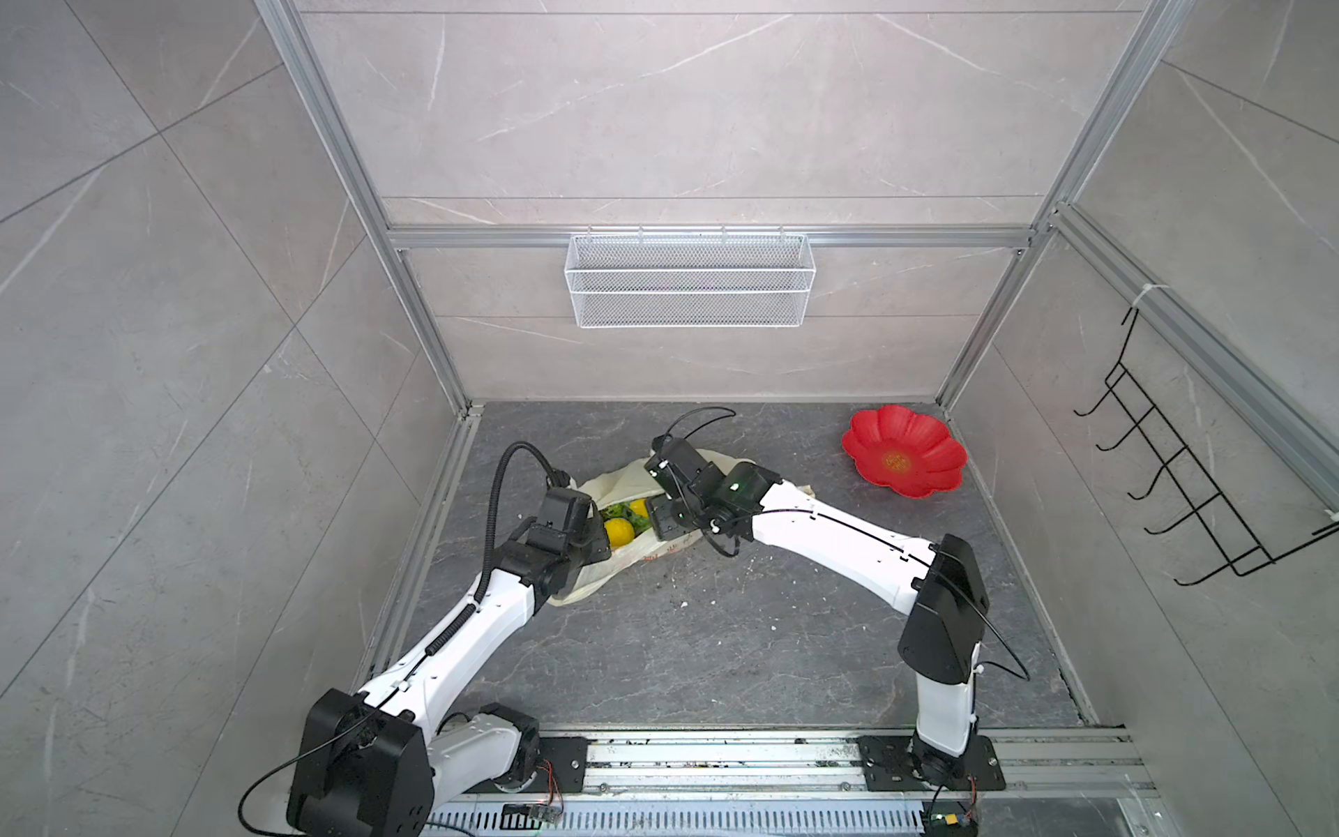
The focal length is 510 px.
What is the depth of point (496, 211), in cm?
91.4
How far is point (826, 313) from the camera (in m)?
1.082
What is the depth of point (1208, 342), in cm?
63.8
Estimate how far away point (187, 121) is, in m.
0.574
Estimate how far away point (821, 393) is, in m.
1.265
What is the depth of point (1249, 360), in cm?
61.2
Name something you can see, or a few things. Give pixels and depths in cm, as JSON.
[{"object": "red flower-shaped plate", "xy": [899, 448], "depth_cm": 114.5}, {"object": "white wire mesh basket", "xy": [608, 288], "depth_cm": 95.5}, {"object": "black wire hook rack", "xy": [1167, 450], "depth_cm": 72.2}, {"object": "aluminium frame rail", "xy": [325, 105], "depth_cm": 76.6}]
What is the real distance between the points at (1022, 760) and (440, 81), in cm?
134.3
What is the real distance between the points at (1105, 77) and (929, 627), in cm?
88.0
